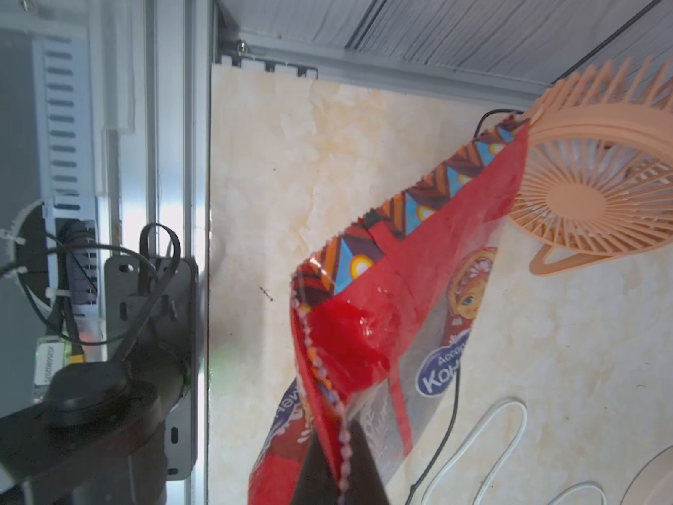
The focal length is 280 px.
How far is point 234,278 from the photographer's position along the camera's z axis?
0.259 m

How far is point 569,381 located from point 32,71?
1.953 ft

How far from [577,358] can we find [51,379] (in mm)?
482

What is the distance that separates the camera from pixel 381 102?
271mm

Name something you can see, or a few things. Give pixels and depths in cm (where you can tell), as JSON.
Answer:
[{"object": "red snack bag", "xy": [387, 307]}, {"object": "orange fan", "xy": [606, 184], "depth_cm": 19.7}]

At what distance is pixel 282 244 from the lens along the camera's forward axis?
26.6 cm

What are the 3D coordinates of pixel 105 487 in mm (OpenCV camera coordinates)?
(-113, 108, 130)

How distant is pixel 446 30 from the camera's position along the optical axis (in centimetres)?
24.7

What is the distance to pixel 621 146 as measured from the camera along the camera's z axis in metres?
0.182

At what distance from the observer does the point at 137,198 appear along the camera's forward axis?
8.93 inches

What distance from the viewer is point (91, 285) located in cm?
22.0

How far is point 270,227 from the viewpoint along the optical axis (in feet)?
0.858

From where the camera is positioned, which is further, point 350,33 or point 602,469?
point 602,469

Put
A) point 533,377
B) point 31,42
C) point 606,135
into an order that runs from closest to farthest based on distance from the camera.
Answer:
point 606,135 < point 31,42 < point 533,377

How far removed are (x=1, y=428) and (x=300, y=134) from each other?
246 millimetres

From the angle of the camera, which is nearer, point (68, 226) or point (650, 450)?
point (68, 226)

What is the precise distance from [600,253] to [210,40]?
0.351 metres

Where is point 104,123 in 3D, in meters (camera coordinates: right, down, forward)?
(-0.180, -0.094, 0.212)
